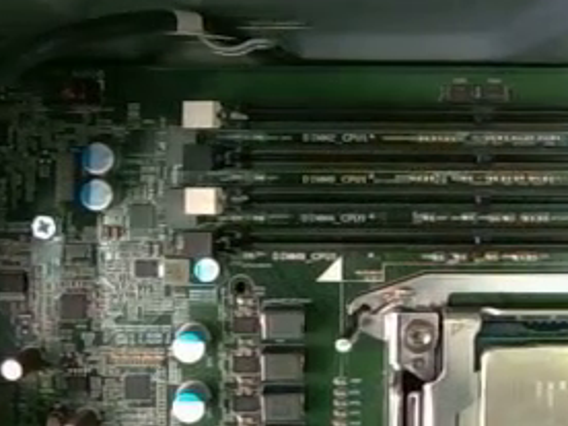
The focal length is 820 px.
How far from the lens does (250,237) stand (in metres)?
0.21

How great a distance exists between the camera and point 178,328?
211 millimetres

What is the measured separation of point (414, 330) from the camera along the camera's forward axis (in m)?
0.20

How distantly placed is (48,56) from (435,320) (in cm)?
11.4

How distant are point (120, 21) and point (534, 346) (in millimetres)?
127

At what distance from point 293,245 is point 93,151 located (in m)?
0.06

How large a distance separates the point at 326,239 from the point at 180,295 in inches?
1.58

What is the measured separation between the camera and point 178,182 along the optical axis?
20.8 centimetres

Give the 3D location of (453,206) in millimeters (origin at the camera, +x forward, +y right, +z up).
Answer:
(207, 43, 2)

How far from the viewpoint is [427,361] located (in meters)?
0.21

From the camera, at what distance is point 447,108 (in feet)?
0.67

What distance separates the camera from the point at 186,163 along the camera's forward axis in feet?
0.63

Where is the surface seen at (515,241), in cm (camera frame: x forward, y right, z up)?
(20.8, 5.9, -0.7)

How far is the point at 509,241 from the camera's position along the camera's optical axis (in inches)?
8.19

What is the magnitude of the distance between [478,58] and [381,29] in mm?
41

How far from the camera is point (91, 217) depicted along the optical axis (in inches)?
8.26

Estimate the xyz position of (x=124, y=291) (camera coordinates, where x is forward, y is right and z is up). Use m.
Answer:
(0.211, -0.041, -0.020)

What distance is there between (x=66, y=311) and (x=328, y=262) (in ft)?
0.22
